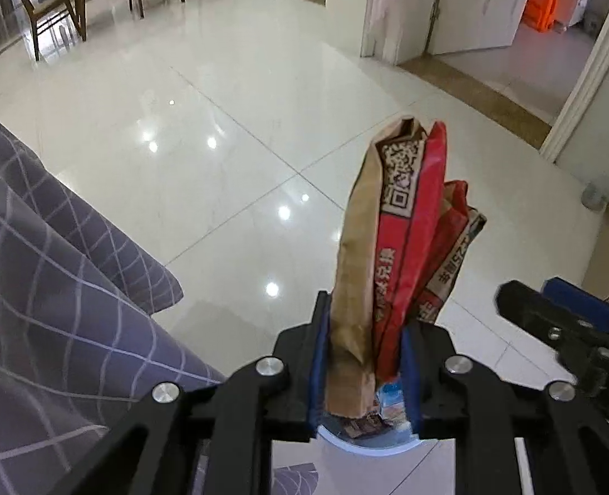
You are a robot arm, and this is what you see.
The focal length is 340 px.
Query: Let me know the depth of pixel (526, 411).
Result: That's 5.8 cm.
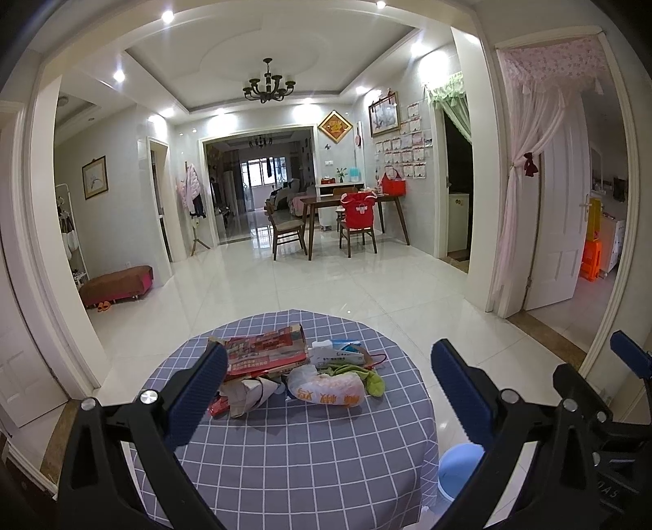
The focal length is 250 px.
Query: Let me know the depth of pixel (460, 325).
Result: That's 163.5 cm.
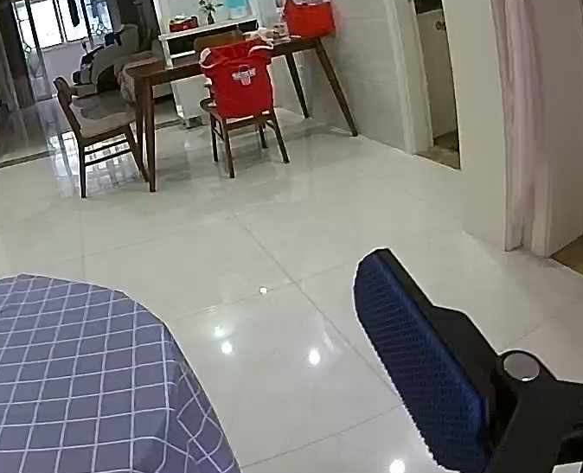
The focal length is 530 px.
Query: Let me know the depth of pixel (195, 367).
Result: That's 163.4 cm.
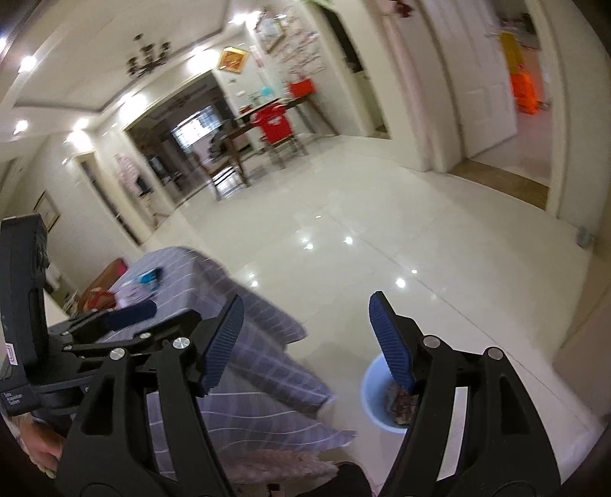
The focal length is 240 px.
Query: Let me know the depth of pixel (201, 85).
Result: That's 384.3 cm.
